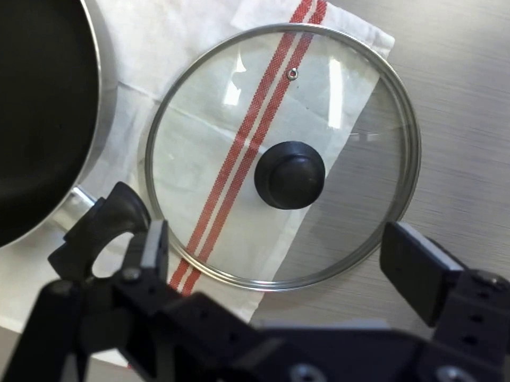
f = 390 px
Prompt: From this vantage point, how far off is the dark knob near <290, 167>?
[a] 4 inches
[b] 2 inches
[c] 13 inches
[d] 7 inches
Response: c

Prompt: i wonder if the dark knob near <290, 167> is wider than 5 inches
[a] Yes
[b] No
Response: b

